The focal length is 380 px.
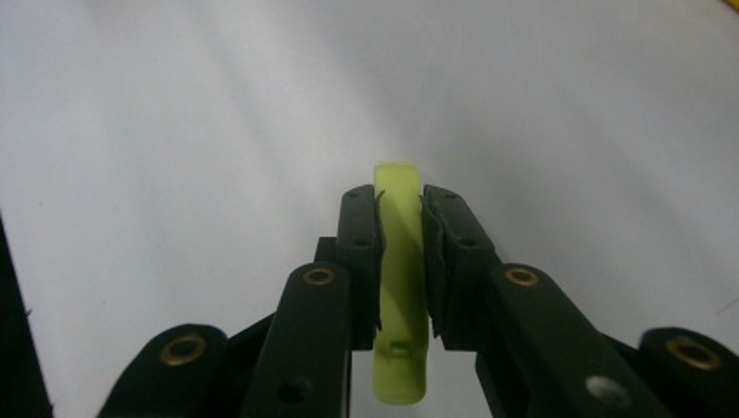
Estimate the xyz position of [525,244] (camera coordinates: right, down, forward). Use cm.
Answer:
(5.7, 1.3, 13.7)

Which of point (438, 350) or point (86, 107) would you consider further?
point (86, 107)

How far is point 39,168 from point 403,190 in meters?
0.17

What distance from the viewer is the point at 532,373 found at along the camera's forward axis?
5.2 centimetres

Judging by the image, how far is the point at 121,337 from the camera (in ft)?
0.46

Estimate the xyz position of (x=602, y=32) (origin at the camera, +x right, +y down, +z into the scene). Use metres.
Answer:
(0.098, -0.074, 0.158)

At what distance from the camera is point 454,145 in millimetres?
151

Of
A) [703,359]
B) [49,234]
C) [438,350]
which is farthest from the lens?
[49,234]

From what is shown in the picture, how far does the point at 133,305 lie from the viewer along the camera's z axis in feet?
0.47

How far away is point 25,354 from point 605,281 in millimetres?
214

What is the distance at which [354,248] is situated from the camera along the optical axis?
74mm

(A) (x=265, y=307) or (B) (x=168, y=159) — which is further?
(B) (x=168, y=159)

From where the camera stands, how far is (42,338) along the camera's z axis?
0.14m

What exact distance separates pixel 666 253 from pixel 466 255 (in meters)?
0.10

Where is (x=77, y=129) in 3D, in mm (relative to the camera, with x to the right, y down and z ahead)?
(-132, -36, 170)

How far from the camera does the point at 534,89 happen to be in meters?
0.15

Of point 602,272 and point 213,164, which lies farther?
point 213,164

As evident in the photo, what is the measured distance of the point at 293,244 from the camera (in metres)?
0.14

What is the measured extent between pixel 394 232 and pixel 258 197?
7.8 cm

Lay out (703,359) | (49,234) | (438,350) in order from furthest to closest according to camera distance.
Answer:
(49,234) → (438,350) → (703,359)

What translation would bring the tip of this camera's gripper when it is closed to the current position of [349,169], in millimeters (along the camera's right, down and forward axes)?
(-17, -22, 40)

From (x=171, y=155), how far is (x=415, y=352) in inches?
5.24

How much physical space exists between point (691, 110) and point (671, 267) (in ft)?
0.20

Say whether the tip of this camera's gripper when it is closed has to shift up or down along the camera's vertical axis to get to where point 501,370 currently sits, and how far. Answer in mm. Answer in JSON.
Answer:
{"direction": "down", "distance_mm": 21}

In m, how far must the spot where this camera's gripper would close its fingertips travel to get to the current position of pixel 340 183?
0.05

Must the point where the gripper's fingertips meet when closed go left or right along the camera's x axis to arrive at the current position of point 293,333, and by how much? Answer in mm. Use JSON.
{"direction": "left", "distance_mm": 20}

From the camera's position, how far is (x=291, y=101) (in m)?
0.16
